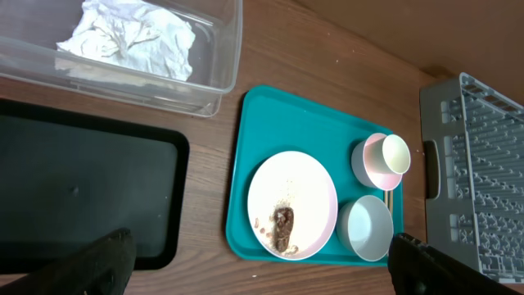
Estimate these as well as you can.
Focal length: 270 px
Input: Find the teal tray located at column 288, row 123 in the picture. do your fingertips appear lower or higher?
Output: lower
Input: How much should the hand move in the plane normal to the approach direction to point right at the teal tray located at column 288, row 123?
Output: 1.9 inches right, 4.4 inches down
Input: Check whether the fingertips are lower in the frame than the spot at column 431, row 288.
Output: no
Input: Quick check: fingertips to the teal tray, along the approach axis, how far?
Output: 16.4 inches
